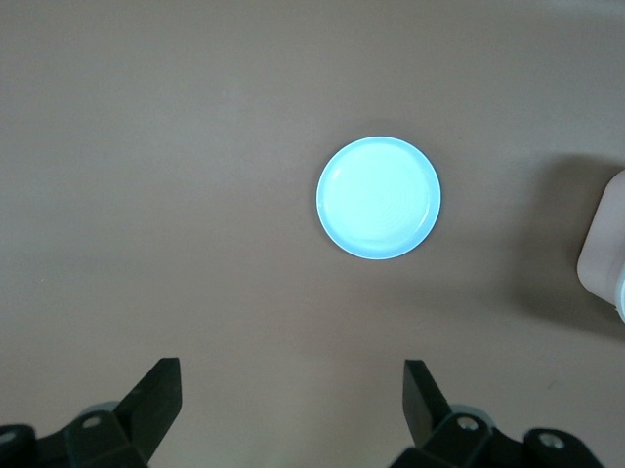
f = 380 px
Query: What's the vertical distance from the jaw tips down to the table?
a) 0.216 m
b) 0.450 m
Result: b) 0.450 m
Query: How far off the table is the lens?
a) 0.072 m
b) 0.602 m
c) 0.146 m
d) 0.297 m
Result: b) 0.602 m
